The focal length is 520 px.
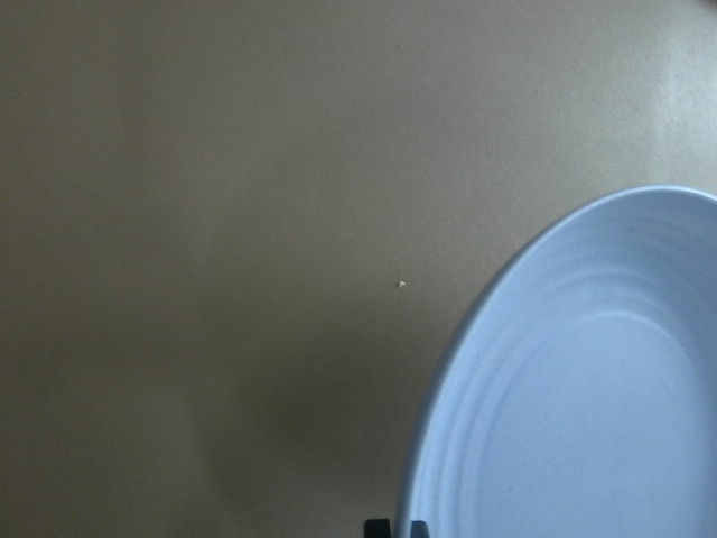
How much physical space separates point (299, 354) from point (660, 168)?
22.3cm

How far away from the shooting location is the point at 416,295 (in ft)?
0.752

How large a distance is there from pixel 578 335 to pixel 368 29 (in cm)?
14.5

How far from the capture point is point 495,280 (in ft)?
0.547

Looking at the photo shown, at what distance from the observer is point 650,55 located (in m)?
0.276

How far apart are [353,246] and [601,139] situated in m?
0.147

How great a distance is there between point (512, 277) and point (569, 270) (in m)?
0.028

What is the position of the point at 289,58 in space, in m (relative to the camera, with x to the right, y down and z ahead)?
(-0.027, -0.081, 0.199)

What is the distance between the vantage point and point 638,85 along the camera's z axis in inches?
10.79

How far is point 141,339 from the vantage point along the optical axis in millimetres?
185

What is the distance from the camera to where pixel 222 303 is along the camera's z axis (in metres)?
0.196

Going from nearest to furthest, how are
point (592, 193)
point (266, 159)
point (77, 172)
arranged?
point (77, 172), point (266, 159), point (592, 193)

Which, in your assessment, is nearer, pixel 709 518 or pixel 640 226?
pixel 640 226

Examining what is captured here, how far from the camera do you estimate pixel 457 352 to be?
0.161 m

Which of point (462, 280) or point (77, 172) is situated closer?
point (77, 172)

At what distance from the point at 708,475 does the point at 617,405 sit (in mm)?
60

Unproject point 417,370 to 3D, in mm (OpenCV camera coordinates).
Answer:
(26, 44, 233)

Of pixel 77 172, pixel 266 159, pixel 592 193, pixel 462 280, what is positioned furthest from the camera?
pixel 592 193

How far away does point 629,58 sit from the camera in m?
0.270

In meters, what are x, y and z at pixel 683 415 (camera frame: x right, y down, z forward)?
(0.133, 0.059, 0.212)

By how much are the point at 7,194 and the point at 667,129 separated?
31.0 cm

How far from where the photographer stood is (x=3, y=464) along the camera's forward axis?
171 mm

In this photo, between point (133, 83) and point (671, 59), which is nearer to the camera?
point (133, 83)
